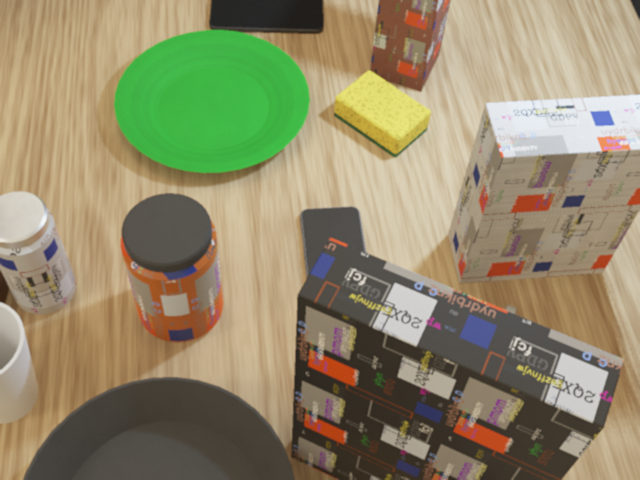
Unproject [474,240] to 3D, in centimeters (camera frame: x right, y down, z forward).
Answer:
(15.4, 0.1, 86.0)

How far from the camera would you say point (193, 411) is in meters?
0.817

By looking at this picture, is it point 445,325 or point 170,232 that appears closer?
point 445,325

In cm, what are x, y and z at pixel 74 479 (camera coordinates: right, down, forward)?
(-22.5, 21.9, 78.8)

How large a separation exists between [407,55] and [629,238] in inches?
13.33

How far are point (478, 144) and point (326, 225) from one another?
210 mm

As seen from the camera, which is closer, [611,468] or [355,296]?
[355,296]

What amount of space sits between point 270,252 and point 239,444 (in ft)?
0.733

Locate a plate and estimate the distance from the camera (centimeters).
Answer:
(211, 101), 105.9 centimeters

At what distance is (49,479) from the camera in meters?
0.766

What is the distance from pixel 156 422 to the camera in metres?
0.822

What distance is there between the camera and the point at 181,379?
0.804 meters

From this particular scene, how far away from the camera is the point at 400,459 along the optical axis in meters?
0.698

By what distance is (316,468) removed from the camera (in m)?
0.803

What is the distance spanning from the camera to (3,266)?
0.813m

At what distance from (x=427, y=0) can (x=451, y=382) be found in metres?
0.550

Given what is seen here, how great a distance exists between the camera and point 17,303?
34.84 inches

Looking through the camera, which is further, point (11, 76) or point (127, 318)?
point (11, 76)
